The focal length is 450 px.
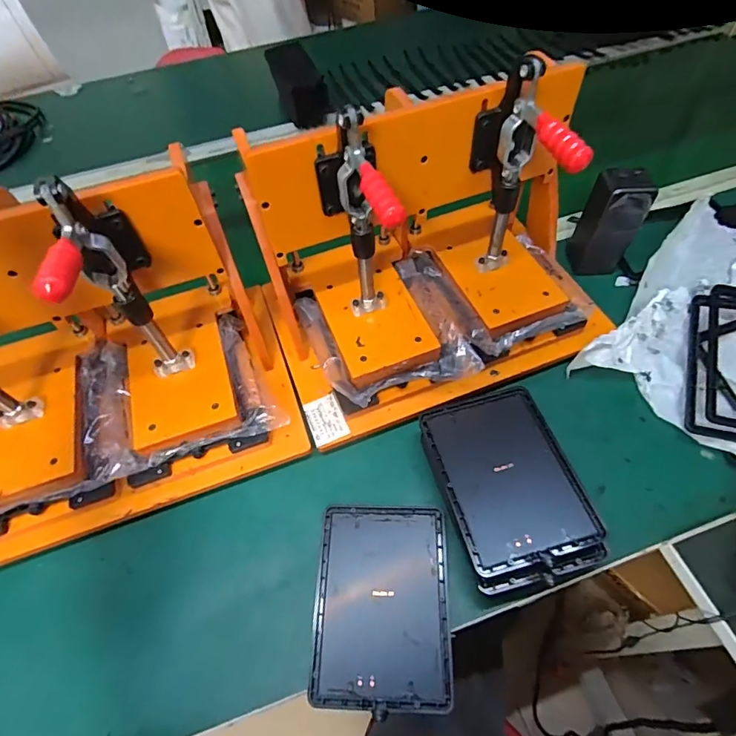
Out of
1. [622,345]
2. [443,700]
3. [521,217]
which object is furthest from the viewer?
[521,217]

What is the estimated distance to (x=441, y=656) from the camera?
0.381 metres

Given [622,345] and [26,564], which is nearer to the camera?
[26,564]

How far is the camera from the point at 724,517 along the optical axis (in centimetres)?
43.4

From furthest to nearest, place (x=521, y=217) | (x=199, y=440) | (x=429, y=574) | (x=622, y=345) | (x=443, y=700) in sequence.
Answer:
(x=521, y=217)
(x=622, y=345)
(x=199, y=440)
(x=429, y=574)
(x=443, y=700)

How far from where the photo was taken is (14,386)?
514mm

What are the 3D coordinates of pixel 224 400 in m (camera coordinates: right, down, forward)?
(-0.148, 0.033, 0.466)

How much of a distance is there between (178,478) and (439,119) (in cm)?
43.3

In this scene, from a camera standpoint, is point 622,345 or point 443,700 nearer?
point 443,700

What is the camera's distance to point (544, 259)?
0.555m

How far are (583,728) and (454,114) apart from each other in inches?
41.81

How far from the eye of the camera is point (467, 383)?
50.8 cm

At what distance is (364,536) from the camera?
441 mm

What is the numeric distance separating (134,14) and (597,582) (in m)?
2.544

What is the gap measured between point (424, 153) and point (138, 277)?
295 mm

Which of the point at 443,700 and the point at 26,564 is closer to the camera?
the point at 443,700

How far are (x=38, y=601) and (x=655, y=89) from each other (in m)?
1.476

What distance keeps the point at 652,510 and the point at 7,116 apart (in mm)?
1306

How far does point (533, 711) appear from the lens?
928 mm

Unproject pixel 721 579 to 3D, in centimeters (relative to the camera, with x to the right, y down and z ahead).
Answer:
(30.6, 18.3, 39.1)

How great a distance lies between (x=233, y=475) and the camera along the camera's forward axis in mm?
476

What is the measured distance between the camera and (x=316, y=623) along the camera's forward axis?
40.8cm

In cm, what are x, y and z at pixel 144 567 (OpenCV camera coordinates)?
(-23.0, 20.5, 46.5)
